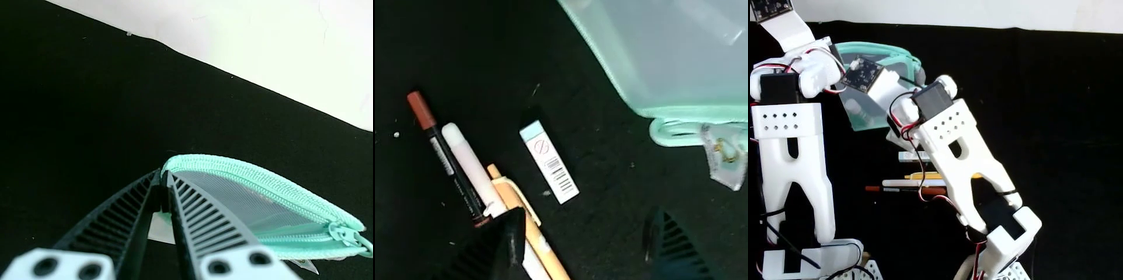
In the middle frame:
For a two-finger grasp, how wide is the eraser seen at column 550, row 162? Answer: 18 mm
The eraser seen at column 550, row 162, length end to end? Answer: 65 mm
